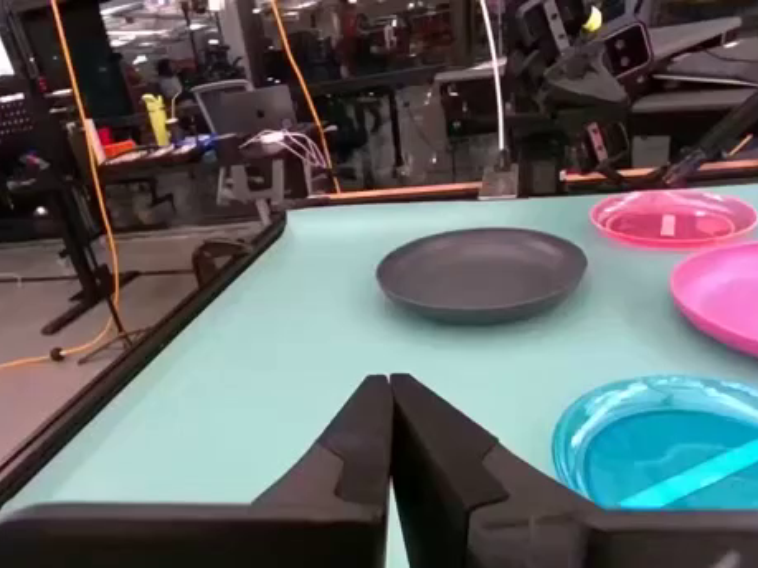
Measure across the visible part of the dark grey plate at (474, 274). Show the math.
True size ≈ 19.3 cm
Edges: (377, 275), (582, 275)
Size in the image = 582 − 377 = 205 px
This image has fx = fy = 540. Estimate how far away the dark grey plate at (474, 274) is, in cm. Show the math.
Depth = focal length × true size / size in the image = 540 × 19.3 / 205 = 50.8 cm
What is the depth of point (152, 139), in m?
2.670
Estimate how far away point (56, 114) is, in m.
2.167
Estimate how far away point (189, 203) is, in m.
3.989
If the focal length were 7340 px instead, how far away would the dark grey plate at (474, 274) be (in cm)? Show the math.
Depth = focal length × true size / size in the image = 7340 × 19.3 / 205 = 691.0 cm
